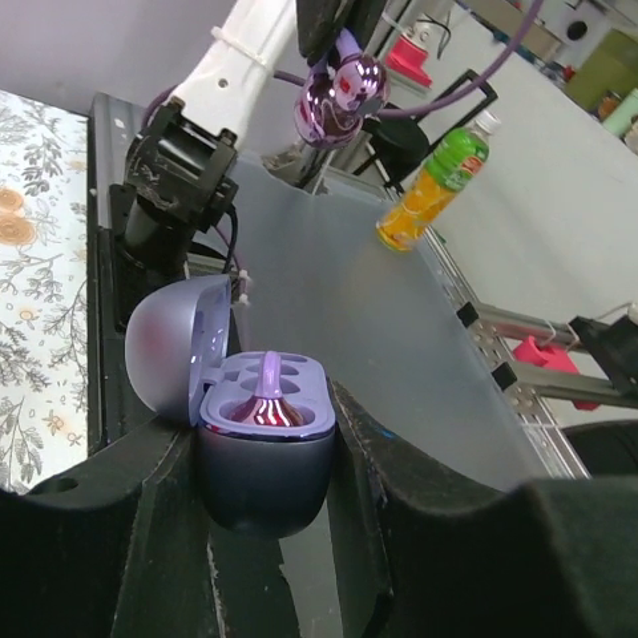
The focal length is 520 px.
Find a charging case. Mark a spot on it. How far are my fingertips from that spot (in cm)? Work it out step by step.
Where the fingertips would meet: pixel (269, 387), depth ≈ 14.9 cm
Charging case: pixel (262, 475), depth ≈ 9.3 cm
Ahead = object depth - fingertip depth = 9.3 - 14.9 = -5.6 cm
Right of the fingertips ≈ -0.1 cm
Down from the fingertips ≈ 0.9 cm
Distance = √(ahead² + right² + down²) = √((-5.6)² + (-0.1)² + 0.9²) = 5.7 cm
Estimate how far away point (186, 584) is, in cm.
10.1
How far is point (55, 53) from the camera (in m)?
0.606
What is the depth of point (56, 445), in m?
0.342
